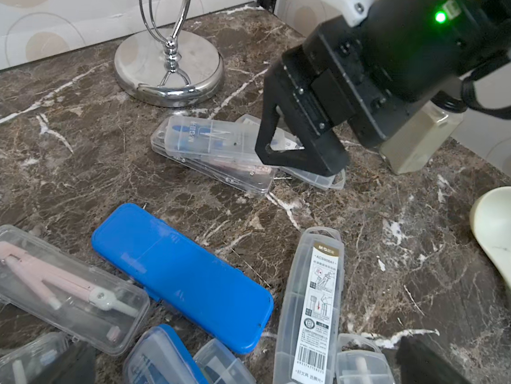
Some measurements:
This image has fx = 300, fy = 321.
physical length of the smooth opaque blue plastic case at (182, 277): 15.7cm
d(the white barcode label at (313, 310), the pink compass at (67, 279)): 19.3cm
